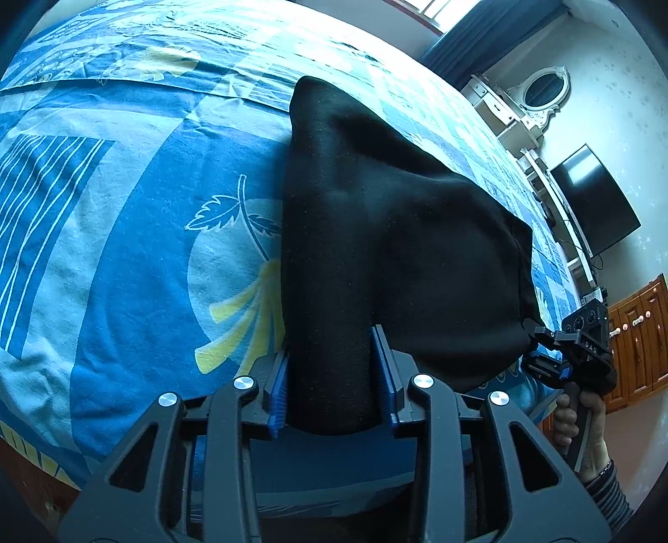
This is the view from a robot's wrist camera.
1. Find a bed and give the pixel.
(125, 209)
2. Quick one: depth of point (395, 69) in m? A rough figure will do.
0.61 meters.
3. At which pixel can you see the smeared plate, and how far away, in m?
No smeared plate in this image.
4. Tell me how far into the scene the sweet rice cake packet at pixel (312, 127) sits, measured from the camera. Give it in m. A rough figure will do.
Can't see any sweet rice cake packet.
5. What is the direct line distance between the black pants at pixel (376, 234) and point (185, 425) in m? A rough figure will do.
0.12 meters.
